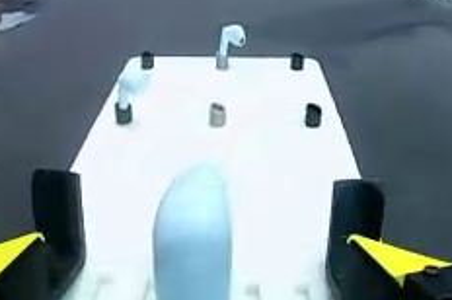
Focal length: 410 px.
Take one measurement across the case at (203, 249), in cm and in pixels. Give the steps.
Physical size ≈ 2.2 cm
Endpoints: (152, 249), (232, 249)
Size in pixels = 232 − 152 = 80 px
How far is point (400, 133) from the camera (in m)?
0.24
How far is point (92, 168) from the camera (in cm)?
21.4
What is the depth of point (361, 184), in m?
0.14
